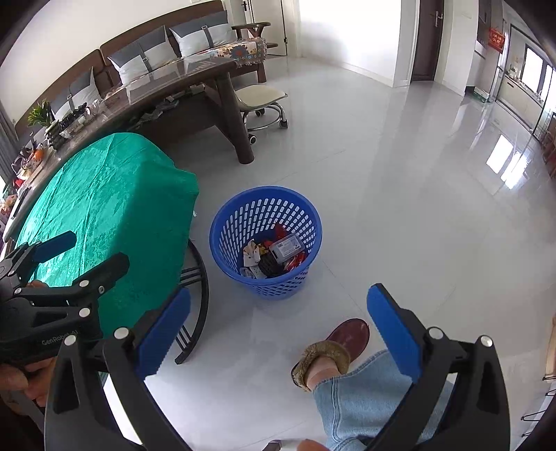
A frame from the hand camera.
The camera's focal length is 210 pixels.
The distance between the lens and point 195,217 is 84.1 cm.
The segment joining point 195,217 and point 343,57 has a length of 235.2 cm.
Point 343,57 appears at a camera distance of 172.4 cm.
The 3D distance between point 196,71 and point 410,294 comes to 109.2 cm.
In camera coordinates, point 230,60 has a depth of 58.8 cm.
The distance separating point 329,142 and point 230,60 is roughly 65.1 cm.
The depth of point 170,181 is 34.7 cm.
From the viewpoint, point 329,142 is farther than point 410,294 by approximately 42.6 cm.
